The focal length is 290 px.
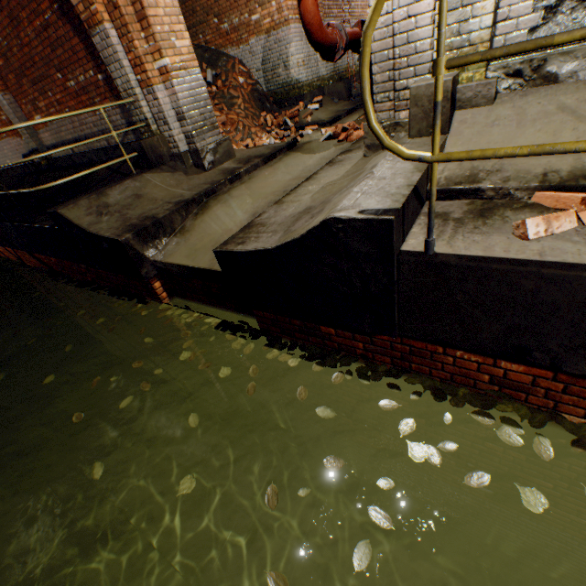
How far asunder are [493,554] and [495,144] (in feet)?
15.7

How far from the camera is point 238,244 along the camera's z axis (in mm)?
2660

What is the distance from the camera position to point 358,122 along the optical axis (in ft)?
20.7

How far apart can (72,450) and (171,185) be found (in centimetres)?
710

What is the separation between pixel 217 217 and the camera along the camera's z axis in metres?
4.10

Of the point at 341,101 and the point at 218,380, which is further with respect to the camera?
the point at 341,101

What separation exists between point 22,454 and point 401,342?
34.3 ft

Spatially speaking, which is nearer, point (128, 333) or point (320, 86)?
point (128, 333)

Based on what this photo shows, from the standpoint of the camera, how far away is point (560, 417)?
2002mm

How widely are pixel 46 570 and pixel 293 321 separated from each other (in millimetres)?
7209

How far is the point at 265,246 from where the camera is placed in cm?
240

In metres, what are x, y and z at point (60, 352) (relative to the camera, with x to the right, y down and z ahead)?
(-7.97, 2.06, 10.06)

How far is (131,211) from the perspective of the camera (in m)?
4.32

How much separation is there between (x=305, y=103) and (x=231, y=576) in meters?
10.7

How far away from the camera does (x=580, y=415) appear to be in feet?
6.33

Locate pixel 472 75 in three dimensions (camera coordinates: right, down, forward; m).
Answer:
(1.66, -2.01, 2.71)

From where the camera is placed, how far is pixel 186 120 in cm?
500

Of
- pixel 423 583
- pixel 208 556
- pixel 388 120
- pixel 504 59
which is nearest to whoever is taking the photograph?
pixel 504 59

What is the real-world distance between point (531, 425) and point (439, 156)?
75.2 inches

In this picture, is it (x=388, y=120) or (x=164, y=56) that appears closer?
(x=388, y=120)

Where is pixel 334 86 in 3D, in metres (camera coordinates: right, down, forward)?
(1.32, -6.52, 9.25)

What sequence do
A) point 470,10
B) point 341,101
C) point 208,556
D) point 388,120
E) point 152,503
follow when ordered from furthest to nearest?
point 341,101 → point 152,503 → point 208,556 → point 388,120 → point 470,10

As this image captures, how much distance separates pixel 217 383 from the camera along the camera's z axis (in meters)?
5.60
